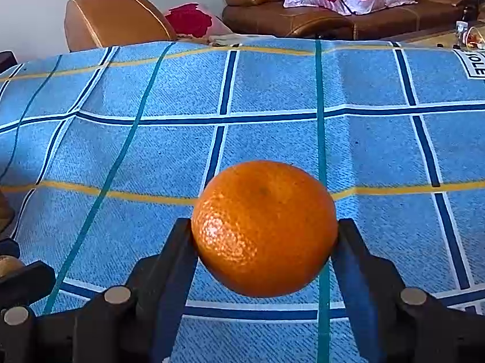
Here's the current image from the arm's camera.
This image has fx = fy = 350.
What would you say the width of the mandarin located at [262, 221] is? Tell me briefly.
Around 4.3 cm, I'd say.
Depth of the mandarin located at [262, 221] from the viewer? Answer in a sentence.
I'd estimate 9.7 cm.
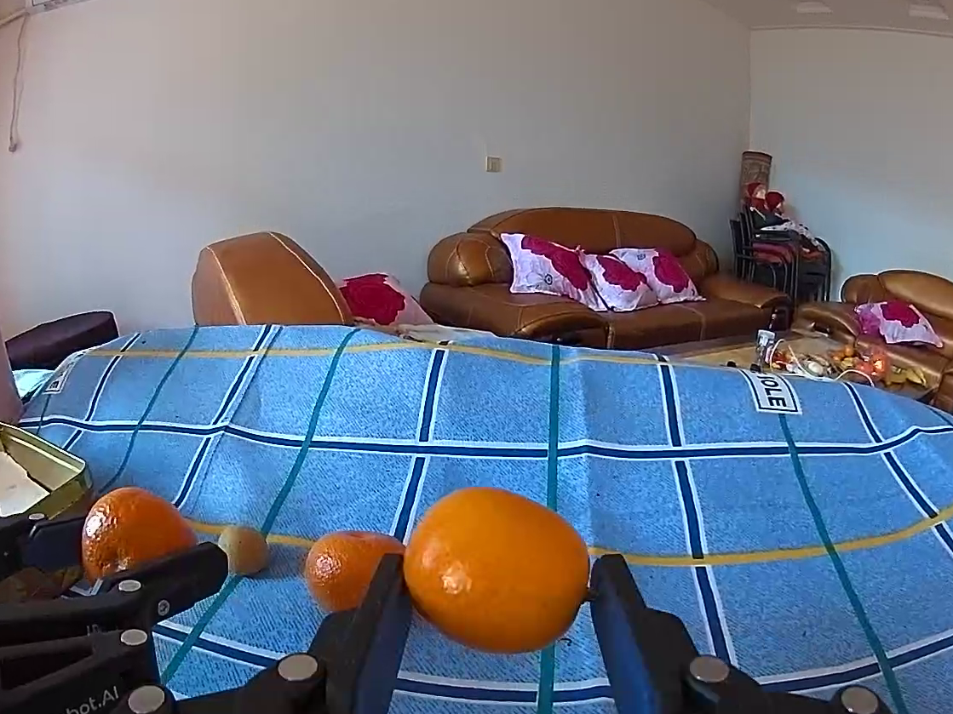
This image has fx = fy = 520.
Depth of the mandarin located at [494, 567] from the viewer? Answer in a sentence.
I'd estimate 9.9 cm.
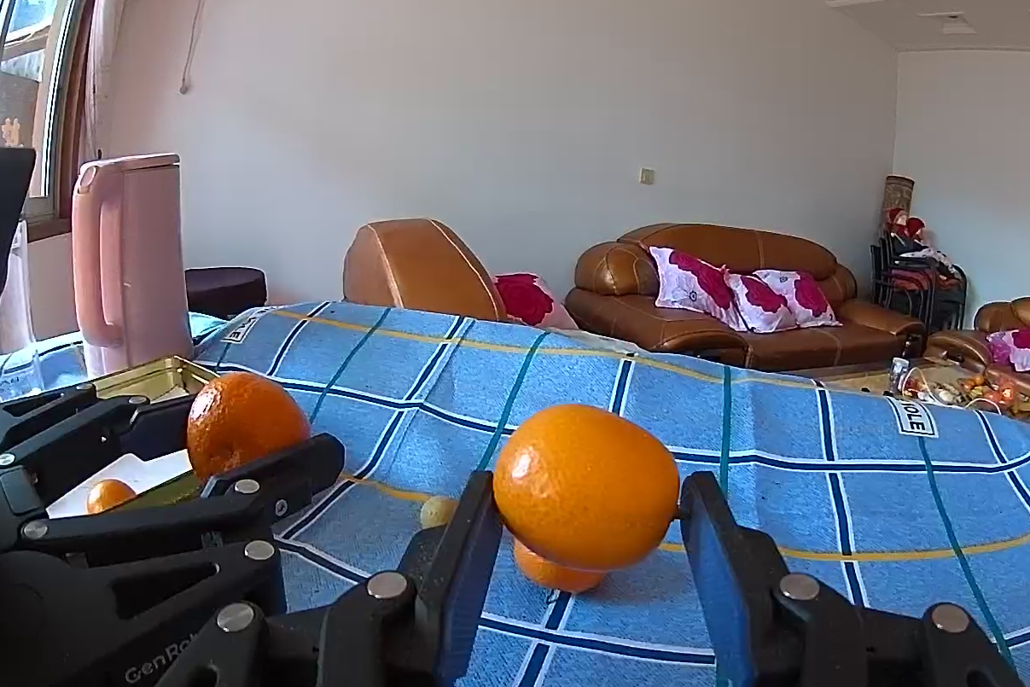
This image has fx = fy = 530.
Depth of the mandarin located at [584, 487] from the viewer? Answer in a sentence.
I'd estimate 9.9 cm.
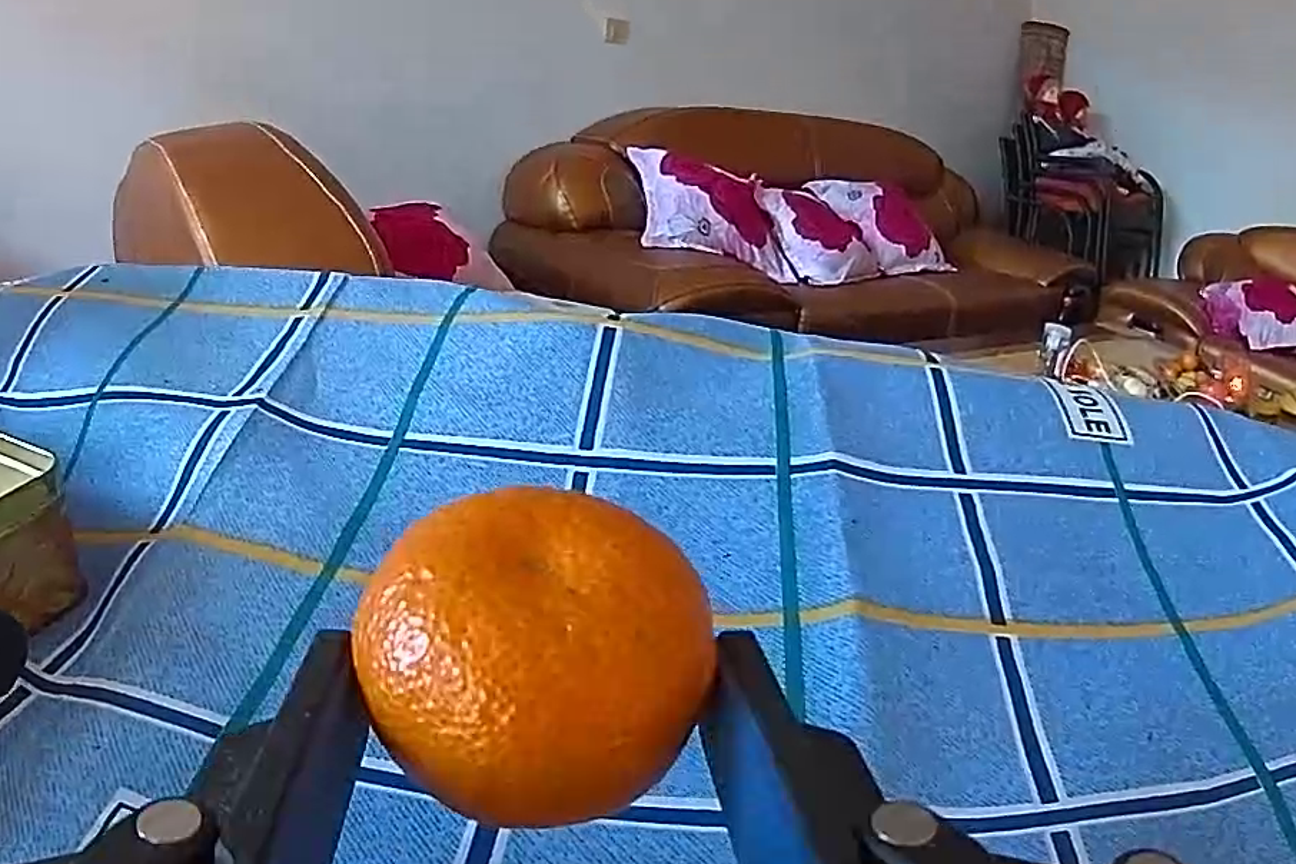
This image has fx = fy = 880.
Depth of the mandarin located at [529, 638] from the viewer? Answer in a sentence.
I'd estimate 9.7 cm.
